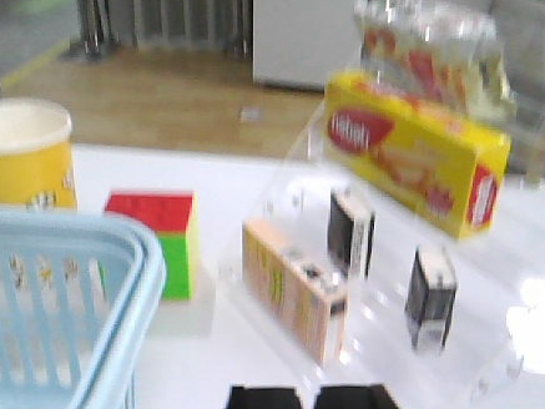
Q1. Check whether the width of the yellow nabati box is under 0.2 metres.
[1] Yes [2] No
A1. 1

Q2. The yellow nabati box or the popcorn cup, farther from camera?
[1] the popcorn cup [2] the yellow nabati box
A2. 1

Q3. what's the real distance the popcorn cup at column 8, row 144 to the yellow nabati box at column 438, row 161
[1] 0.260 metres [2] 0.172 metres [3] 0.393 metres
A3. 3

